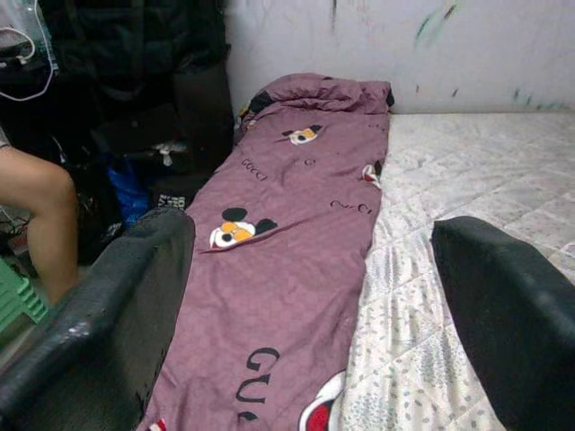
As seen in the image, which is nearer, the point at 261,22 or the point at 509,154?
the point at 509,154

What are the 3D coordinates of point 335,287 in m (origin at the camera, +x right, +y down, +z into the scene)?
(0.076, 0.121, 0.579)

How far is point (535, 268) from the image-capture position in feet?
0.224

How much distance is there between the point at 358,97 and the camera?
1187 millimetres

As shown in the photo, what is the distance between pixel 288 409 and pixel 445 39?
117.2cm

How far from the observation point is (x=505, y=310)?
0.229 ft

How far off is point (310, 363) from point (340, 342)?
0.192 feet

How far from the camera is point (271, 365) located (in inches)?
18.60

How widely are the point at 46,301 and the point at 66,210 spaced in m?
0.396

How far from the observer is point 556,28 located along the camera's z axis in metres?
1.069

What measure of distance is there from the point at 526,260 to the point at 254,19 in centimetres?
135.8

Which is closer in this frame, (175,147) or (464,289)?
(464,289)

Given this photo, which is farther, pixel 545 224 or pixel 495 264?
pixel 545 224

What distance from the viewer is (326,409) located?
415 mm

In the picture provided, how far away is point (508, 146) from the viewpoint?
989 millimetres

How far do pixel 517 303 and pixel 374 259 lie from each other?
0.612 metres

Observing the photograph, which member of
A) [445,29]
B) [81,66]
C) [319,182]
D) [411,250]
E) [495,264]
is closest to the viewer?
[495,264]

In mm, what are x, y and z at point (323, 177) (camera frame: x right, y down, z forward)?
(87, -83, 888)

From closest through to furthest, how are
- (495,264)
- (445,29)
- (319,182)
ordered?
(495,264)
(319,182)
(445,29)

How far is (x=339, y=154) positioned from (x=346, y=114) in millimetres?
287

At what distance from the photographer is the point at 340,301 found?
552 mm

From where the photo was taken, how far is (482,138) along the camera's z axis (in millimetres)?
1043

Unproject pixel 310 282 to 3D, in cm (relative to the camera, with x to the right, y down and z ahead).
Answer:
(3.7, 11.6, 59.7)
